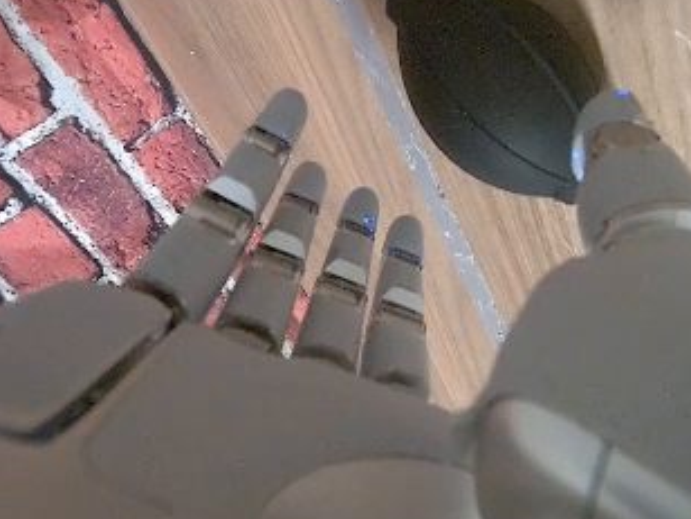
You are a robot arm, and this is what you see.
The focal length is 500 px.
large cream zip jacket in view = nope
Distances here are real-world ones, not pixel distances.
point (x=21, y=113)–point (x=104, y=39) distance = 8.5 cm
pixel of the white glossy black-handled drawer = not in this picture
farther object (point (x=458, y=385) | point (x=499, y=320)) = point (x=458, y=385)
